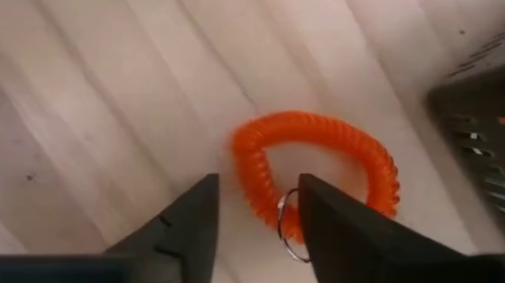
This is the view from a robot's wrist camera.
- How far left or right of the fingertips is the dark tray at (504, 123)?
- The lateral move that lines the hand up with the dark tray at (504, 123) is 68 mm to the right.
